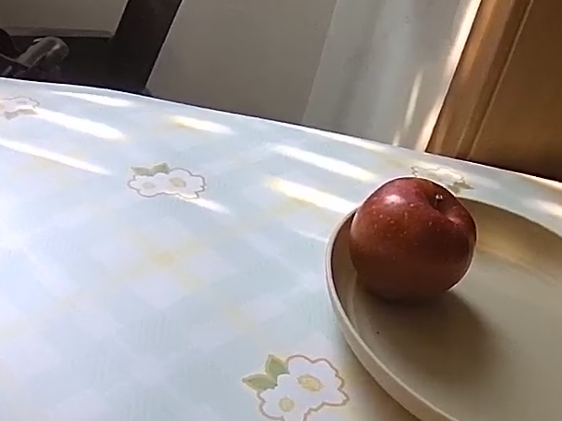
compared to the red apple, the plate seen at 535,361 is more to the right in this shot.
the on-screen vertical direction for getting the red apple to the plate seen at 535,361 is down
